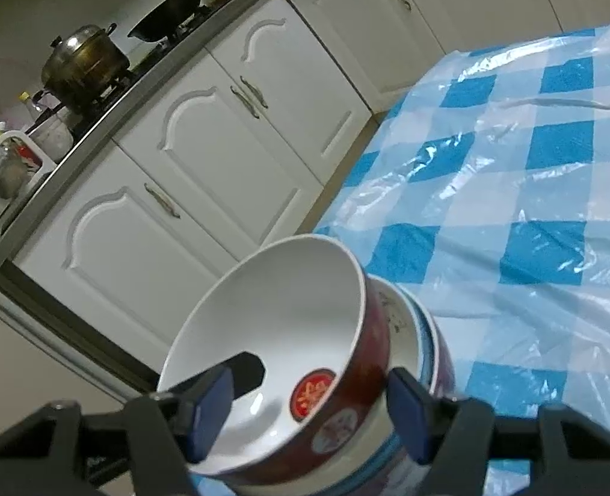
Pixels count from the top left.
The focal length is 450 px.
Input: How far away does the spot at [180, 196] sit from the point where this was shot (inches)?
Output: ~42.9 in.
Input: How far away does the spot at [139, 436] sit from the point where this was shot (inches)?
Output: ~3.0 in.
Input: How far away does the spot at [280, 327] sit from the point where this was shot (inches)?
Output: ~7.8 in.
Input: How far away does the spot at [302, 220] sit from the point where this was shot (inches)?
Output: ~53.3 in.
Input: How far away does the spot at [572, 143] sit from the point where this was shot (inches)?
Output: ~10.7 in.
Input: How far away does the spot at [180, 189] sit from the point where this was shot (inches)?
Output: ~42.9 in.
